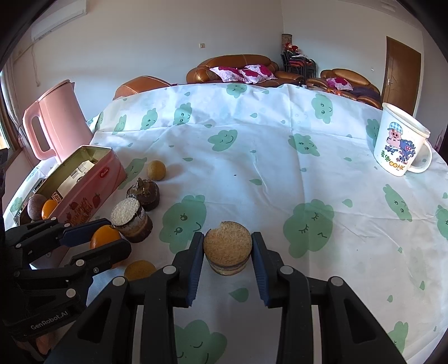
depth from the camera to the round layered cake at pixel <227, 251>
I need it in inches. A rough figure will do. 4 inches.
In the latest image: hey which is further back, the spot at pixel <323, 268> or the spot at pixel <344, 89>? The spot at pixel <344, 89>.
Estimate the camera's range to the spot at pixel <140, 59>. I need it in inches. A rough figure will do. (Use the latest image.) 63 inches.
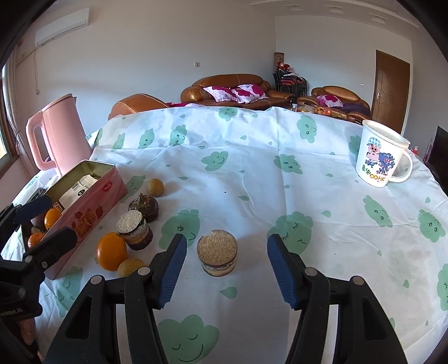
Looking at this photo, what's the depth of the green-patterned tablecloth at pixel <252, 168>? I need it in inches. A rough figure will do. 11 inches.
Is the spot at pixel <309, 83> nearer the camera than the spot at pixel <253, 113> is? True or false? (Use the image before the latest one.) False.
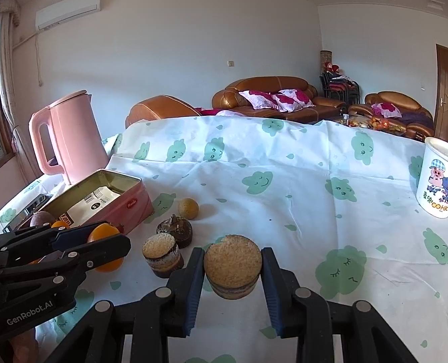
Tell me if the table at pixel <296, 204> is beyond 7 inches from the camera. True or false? True.
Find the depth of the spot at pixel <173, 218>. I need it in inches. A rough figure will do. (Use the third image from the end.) 6 inches.
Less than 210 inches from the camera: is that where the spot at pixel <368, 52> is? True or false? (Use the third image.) True.
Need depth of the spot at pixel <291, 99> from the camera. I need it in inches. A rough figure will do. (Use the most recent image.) 104 inches.
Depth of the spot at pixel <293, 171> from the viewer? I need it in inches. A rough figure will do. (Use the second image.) 10 inches.
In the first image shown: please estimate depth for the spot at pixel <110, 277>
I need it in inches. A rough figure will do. 5 inches.
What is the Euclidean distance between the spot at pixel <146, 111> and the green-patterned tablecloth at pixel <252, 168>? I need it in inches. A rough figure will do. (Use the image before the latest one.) 14 inches.
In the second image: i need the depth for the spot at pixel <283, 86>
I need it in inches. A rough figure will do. 128 inches.
